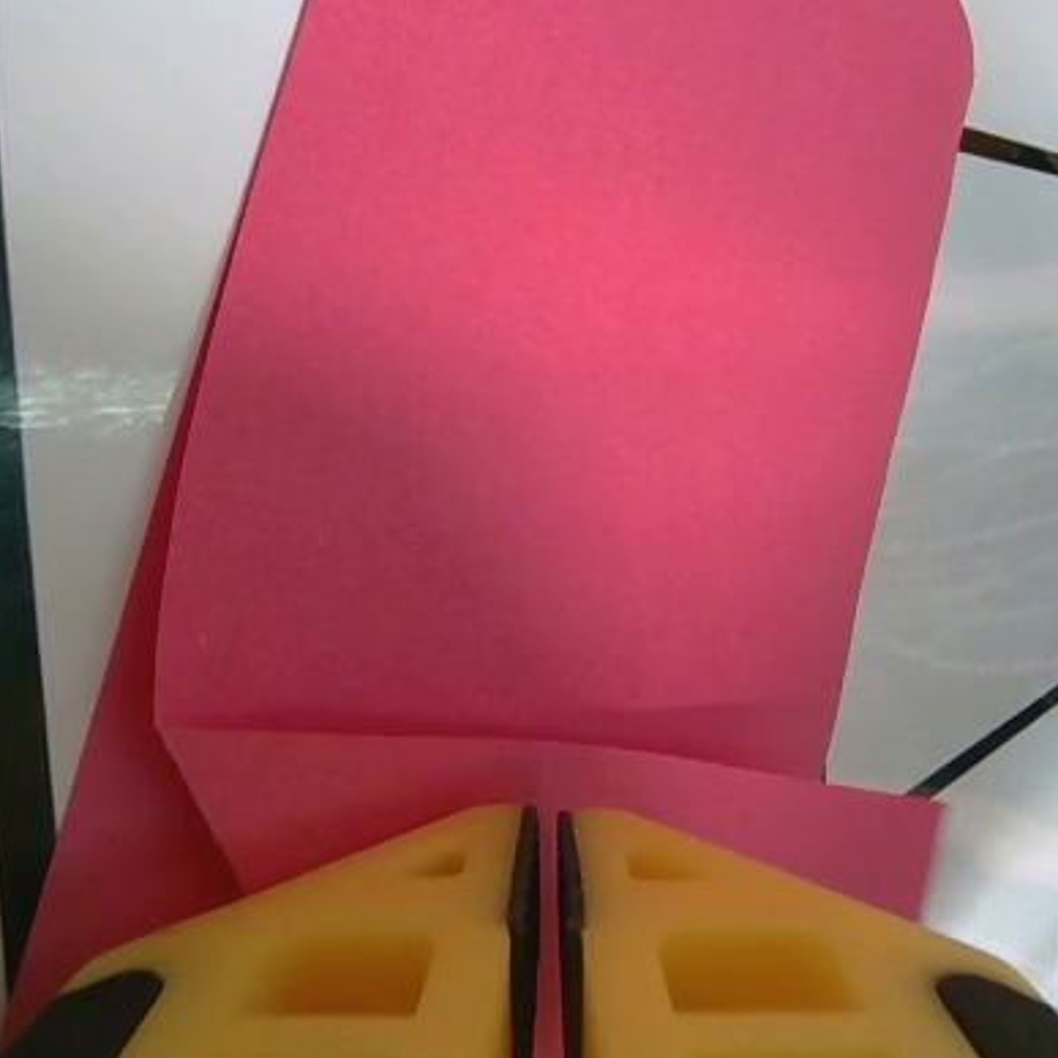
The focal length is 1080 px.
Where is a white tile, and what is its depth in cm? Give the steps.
Location: (963, 606)
Edge pixels: (938, 764), (1052, 178)
Apparent size = √((1052 - 938)² + (764 - 178)²) = 597 px
True size ≈ 10.4 cm
Distance = focal length × true size / apparent size = 1080 × 10.4 / 597 = 18.8 cm
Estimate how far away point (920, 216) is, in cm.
15.4
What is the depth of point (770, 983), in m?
0.072
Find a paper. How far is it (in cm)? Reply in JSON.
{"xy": [522, 486], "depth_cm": 9.9}
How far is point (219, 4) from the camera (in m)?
0.076
